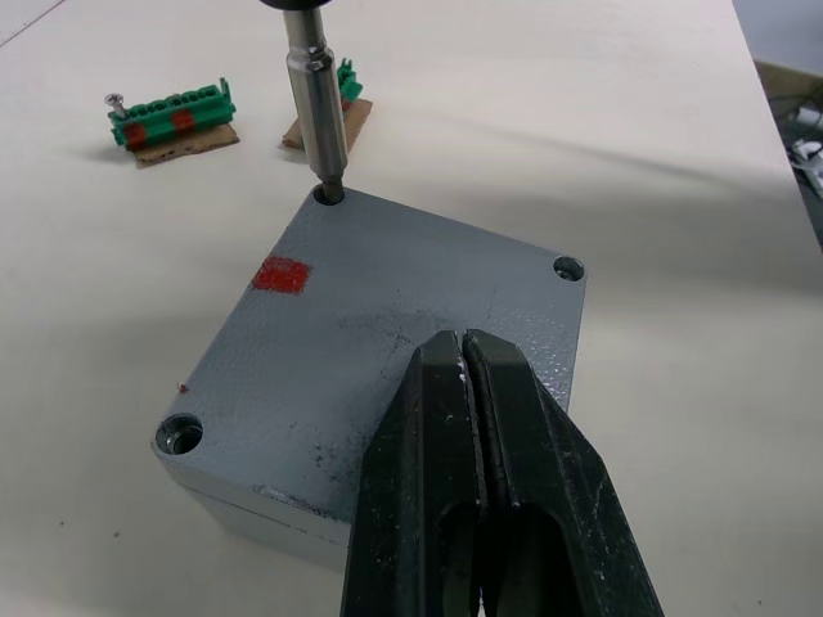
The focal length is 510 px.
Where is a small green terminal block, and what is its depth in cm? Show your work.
Pixel: (152, 122)
Endpoints: (114, 134), (231, 98)
Size in pixels = sqrt((231 - 114)^2 + (134 - 98)^2) = 122 px
Real size: about 4.6 cm
Distance from the camera = focal length * real size / size in pixels = 510 * 4.6 / 122 = 19.2 cm
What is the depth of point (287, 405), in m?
0.090
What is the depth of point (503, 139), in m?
0.228
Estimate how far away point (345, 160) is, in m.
0.110
